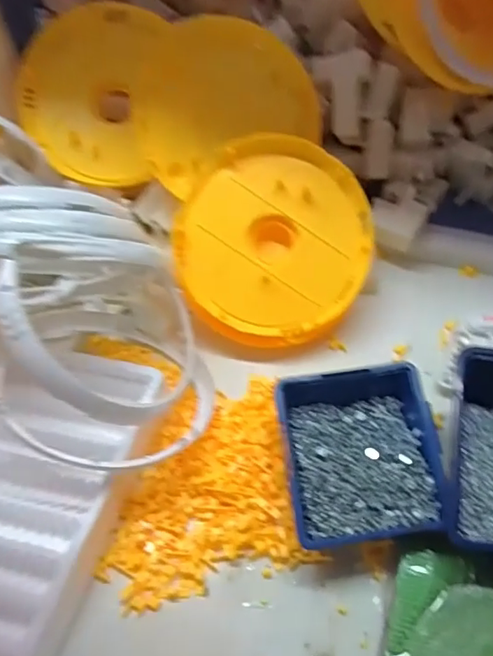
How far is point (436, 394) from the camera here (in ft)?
1.590

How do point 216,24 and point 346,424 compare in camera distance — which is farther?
point 216,24

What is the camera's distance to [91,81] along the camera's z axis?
65.1 cm

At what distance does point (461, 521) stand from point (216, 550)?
7.64 inches

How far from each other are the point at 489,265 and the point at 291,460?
0.324 metres

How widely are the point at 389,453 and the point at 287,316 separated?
6.78 inches

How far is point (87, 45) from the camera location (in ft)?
2.149

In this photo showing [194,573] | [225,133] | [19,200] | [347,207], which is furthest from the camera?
[225,133]

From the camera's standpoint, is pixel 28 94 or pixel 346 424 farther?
pixel 28 94

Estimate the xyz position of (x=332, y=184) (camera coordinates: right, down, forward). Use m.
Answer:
(0.086, -0.134, 0.540)

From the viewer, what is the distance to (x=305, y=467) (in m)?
0.414

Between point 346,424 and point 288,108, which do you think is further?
point 288,108

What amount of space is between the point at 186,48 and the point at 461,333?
380 mm

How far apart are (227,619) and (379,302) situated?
358mm

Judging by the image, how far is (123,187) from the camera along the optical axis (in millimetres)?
629

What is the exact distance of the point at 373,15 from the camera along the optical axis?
0.598 m

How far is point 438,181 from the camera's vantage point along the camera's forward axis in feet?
2.041

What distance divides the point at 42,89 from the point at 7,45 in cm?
4.6

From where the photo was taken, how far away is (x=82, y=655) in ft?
1.239

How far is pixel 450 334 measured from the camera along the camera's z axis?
20.77 inches

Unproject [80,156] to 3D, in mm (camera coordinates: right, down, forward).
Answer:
(-170, -174, 631)

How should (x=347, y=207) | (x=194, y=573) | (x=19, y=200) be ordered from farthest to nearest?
1. (x=347, y=207)
2. (x=19, y=200)
3. (x=194, y=573)

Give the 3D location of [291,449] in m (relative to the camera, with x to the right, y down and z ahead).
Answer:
(0.038, 0.099, 0.420)
